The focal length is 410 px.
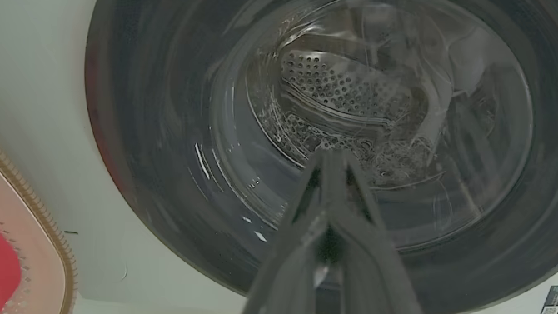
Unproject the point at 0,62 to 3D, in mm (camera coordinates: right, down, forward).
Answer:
(-258, -89, 400)

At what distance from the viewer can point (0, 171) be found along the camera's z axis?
388 mm

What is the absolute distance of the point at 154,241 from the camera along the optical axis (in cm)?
53.2

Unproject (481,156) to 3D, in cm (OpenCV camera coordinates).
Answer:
(19.3, -0.1, 36.9)

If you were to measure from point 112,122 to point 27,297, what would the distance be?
0.770 ft

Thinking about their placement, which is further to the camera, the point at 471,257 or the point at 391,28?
the point at 471,257

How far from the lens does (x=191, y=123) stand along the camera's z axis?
1.281ft

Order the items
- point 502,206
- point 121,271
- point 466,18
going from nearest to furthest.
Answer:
point 466,18 < point 502,206 < point 121,271

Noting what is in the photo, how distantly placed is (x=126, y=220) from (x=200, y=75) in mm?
239

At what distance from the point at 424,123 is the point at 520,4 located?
5.50 inches

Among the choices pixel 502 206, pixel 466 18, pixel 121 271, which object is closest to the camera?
pixel 466 18

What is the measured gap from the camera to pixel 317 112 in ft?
1.327

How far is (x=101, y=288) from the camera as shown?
631 millimetres

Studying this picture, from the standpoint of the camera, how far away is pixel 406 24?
1.052ft

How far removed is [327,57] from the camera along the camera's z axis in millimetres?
366

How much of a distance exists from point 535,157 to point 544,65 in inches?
3.36

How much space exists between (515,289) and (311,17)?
0.338 metres

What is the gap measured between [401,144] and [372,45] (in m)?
0.109

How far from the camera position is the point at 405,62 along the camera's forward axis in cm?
35.0

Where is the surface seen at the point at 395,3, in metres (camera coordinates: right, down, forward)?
(0.091, -0.120, 0.307)

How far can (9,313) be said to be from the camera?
45.8cm

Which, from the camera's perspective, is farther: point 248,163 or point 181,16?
point 248,163

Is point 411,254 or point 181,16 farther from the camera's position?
point 411,254
